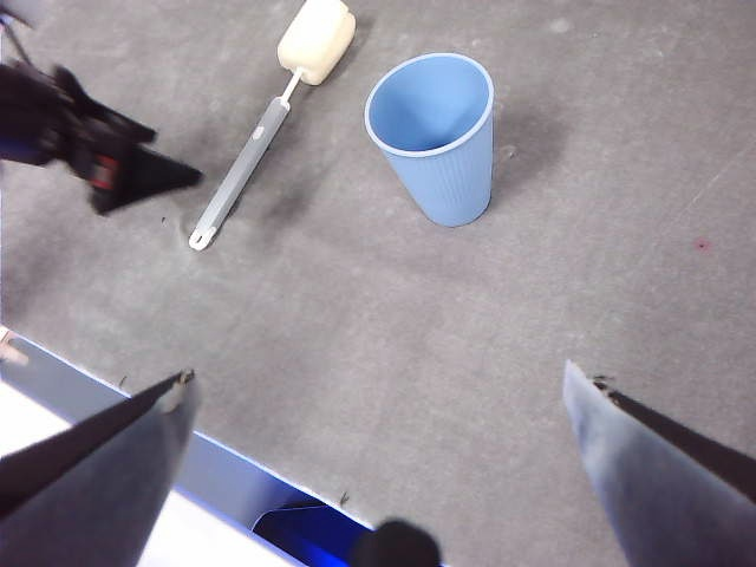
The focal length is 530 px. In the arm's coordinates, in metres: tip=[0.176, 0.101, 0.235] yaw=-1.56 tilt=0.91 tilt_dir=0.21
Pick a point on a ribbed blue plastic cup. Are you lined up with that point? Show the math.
Ribbed blue plastic cup: at (429, 121)
Going straight down, the gripper lands at: (476, 504)
Gap right in the image ≈ -0.008 m
Gap up in the image ≈ 0.256 m
Image right, in the arm's axes = (cos(yaw), sin(yaw)) = (cos(-1.56), sin(-1.56)) = (0.011, -1.000)
Image up, in the arm's axes = (-sin(yaw), cos(yaw)) = (1.000, 0.011)
Move = gap right × image right + gap up × image up = -0.008 × (0.011, -1.000) + 0.256 × (1.000, 0.011) = (0.256, 0.011) m
Target = tip + move = (0.176, 0.101) + (0.256, 0.011) = (0.432, 0.112) m
Distance to move = √(0.256² + 0.011²) = 0.256 m
Lined up (within 0.02 m)? 0.256 ≥ 0.02, so no
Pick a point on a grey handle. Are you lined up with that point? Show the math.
Grey handle: at (272, 121)
Going straight down, the gripper lands at: (476, 504)
Gap right in the image ≈ -0.164 m
Gap up in the image ≈ 0.340 m
Image right, in the arm's axes = (cos(yaw), sin(yaw)) = (cos(-1.56), sin(-1.56)) = (0.011, -1.000)
Image up, in the arm's axes = (-sin(yaw), cos(yaw)) = (1.000, 0.011)
Move = gap right × image right + gap up × image up = -0.164 × (0.011, -1.000) + 0.340 × (1.000, 0.011) = (0.338, 0.168) m
Target = tip + move = (0.176, 0.101) + (0.338, 0.168) = (0.514, 0.269) m
Distance to move = √(0.338² + 0.168²) = 0.377 m
Lined up (within 0.02 m)? 0.377 ≥ 0.02, so no
